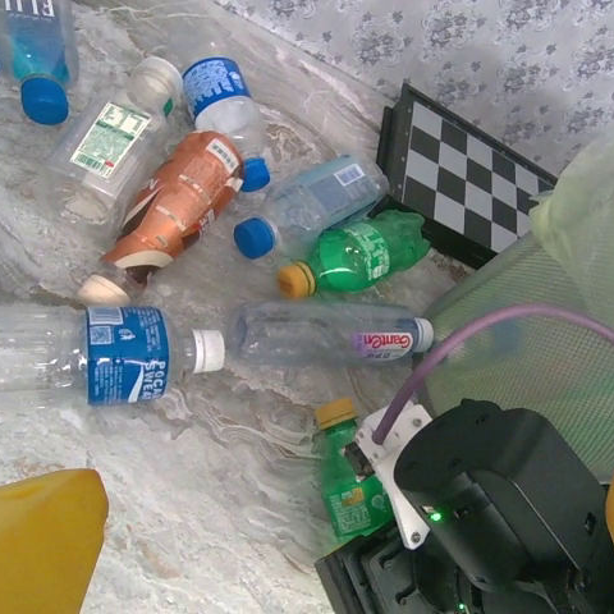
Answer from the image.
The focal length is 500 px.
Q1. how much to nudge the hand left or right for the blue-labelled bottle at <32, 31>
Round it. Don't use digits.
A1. Left: ten inches.

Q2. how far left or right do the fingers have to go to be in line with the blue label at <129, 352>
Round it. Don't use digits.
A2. Left: five inches.

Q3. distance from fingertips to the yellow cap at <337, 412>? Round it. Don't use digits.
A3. Thirteen inches.

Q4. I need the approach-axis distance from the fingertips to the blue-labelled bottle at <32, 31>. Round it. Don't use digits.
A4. Fourteen inches.

